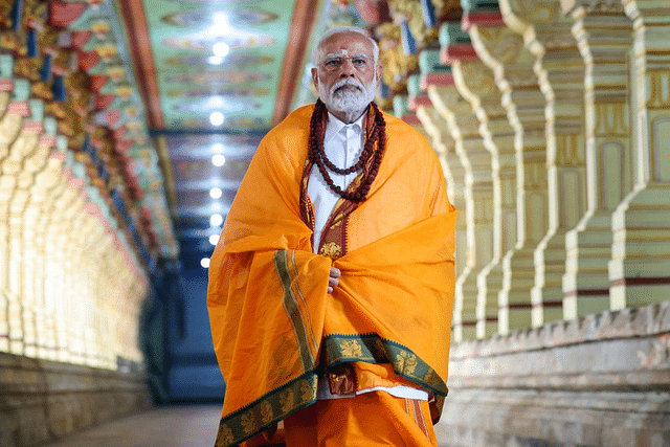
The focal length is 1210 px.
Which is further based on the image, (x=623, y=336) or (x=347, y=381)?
(x=623, y=336)

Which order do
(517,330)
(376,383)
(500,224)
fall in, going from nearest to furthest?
(376,383)
(517,330)
(500,224)

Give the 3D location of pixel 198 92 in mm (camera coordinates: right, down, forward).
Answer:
(-2177, -2085, 19328)

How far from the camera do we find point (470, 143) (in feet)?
35.1

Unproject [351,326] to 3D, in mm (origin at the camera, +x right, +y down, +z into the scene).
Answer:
(52, 326, 3857)

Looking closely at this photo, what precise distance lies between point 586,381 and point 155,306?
36.5 metres

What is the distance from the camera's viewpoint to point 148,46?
16.3 metres

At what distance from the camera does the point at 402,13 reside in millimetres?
11609

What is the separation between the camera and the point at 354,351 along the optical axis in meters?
3.80

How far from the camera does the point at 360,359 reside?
3.78 metres

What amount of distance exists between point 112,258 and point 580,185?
65.9 ft

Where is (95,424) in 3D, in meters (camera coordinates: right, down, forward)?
(-3.44, 2.89, 17.42)

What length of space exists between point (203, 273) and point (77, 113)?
73.2ft

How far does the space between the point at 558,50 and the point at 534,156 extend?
1173 mm

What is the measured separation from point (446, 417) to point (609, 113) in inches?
121

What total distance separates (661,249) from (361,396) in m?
2.52

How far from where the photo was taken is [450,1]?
405 inches

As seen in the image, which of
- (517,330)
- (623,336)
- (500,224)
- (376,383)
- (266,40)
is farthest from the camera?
(266,40)

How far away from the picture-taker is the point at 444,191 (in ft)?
13.8

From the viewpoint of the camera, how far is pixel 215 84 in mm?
18984

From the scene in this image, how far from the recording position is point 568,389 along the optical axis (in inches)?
243

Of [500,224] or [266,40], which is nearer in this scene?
[500,224]

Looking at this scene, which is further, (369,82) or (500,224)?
(500,224)
